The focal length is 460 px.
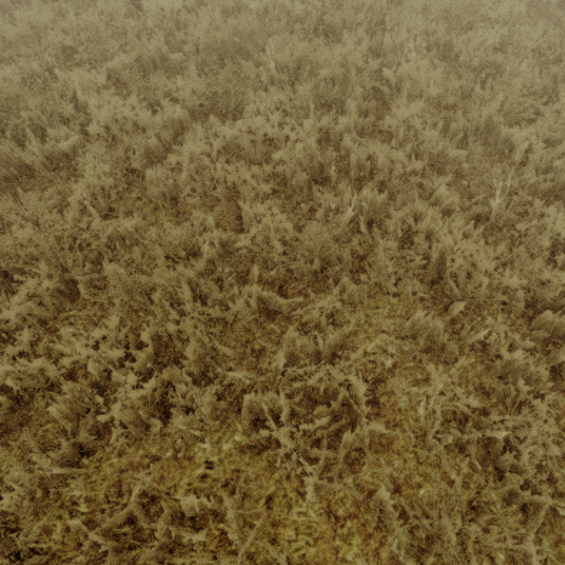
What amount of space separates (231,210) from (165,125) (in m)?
1.22

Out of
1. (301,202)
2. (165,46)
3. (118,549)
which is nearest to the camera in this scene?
(118,549)

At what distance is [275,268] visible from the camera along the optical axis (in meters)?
3.90

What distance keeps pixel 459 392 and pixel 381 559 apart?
110 cm

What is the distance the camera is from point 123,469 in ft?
10.5

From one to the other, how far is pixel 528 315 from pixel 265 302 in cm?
205

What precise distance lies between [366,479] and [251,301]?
4.63 feet

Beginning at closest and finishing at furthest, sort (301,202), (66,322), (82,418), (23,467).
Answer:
(23,467) → (82,418) → (66,322) → (301,202)

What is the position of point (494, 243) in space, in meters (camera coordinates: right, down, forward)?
(1.83, -0.34, 3.87)

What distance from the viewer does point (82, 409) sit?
3.36 m

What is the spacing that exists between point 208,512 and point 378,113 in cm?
398

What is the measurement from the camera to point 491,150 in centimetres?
439

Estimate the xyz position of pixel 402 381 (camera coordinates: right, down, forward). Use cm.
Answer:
(85, 68, 325)

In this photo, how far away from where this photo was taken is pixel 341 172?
4381 mm

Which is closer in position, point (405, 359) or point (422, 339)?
point (422, 339)

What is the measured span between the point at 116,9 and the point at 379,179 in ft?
13.4

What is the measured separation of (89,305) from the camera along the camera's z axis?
3844 millimetres

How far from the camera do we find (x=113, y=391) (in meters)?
3.47

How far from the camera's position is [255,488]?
3087 millimetres

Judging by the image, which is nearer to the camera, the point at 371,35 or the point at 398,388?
the point at 398,388

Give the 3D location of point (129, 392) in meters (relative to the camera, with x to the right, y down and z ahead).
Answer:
(-1.00, 0.71, 3.10)

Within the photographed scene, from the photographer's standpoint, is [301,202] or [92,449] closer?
[92,449]

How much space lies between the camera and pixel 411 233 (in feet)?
12.8
